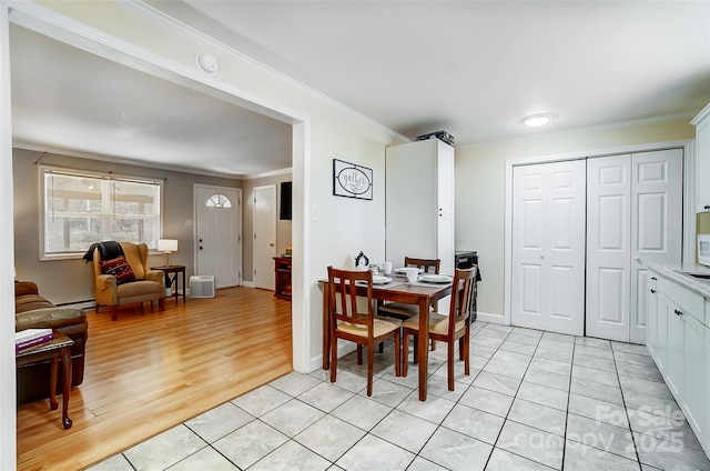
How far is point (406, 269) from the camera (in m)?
3.037
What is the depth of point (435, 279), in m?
2.705
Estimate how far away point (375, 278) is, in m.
2.627
